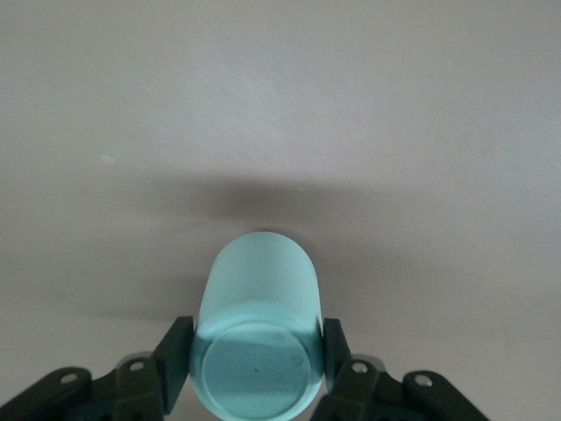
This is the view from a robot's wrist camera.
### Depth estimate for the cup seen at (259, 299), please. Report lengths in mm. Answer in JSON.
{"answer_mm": 132}

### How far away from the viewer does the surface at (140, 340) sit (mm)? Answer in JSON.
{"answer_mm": 265}

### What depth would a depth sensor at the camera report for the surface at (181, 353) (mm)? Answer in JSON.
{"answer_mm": 136}

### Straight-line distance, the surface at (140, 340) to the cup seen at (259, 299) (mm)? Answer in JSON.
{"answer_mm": 181}

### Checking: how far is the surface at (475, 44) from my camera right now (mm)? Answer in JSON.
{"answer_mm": 241}

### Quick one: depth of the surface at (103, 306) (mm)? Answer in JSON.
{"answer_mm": 259}

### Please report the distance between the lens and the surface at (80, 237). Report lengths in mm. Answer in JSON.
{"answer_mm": 250}

